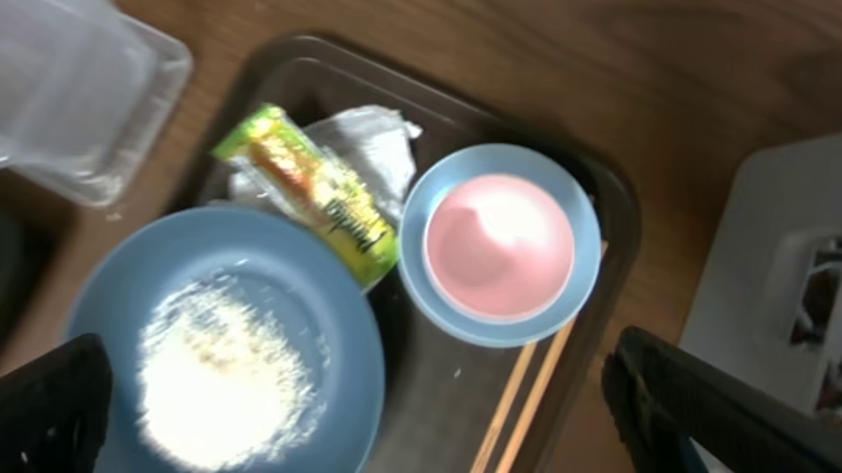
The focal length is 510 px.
What advance is still needed to bring the fingertips level with the snack wrapper, in centimetres? Return JSON.
=> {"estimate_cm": 23.3}
Is the snack wrapper found on the right side of the jaws from the camera's view? Return JSON.
=> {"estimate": false}
How far ahead of the fingertips is the small light-blue bowl at 487,159, measured along the gripper's pointing direction, in centimetres? Return JSON.
=> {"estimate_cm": 21.9}
How far is the small light-blue bowl at 487,159 laterally from where the fingertips are, in centimetres? Return JSON. Use signs: + is right.
=> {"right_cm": 8.3}
